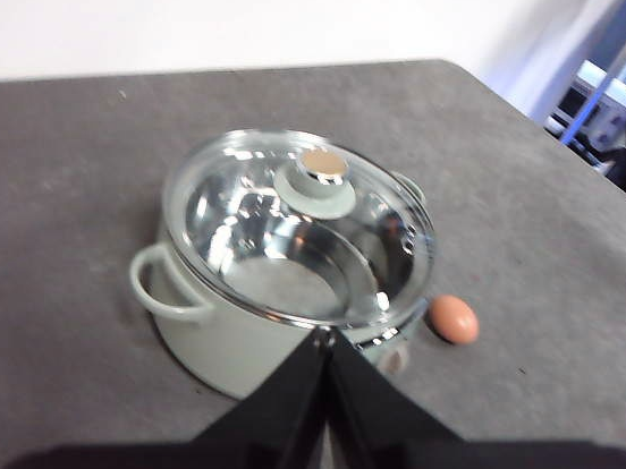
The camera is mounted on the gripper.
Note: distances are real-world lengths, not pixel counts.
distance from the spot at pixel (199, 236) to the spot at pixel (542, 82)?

Approximately 139.8 centimeters.

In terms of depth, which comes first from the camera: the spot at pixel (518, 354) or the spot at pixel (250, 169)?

The spot at pixel (250, 169).

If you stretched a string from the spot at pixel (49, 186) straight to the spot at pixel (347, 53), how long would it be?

Approximately 64.4 centimeters.

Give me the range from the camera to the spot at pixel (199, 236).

Approximately 44.1 centimeters.

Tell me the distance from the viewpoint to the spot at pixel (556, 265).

Approximately 71.1 centimeters.

